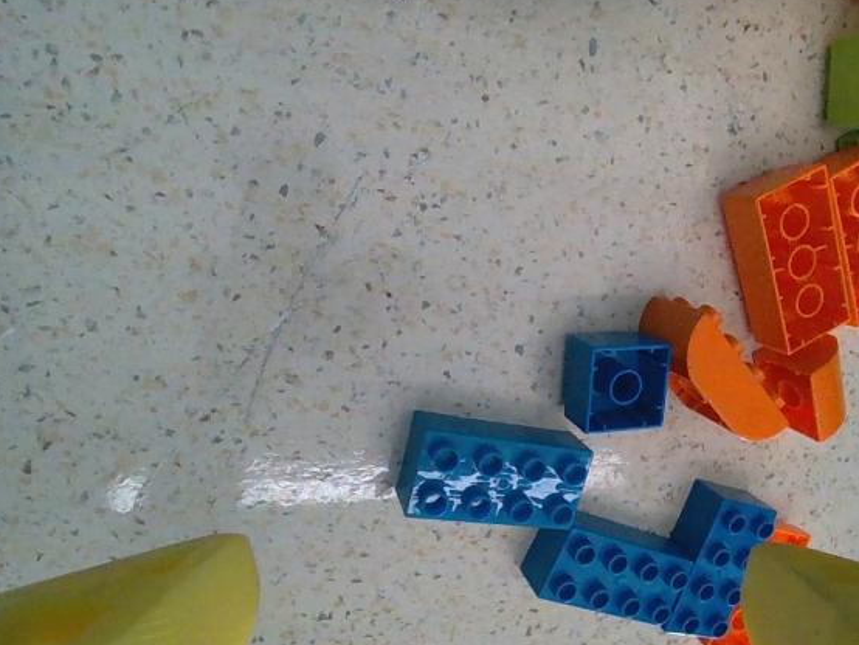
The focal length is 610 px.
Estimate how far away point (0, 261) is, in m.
0.165
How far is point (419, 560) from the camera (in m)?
0.230
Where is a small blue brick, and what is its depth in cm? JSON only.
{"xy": [617, 382], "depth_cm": 22.0}
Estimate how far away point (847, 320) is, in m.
0.234
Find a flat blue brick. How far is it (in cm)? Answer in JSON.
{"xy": [493, 469], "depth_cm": 20.5}
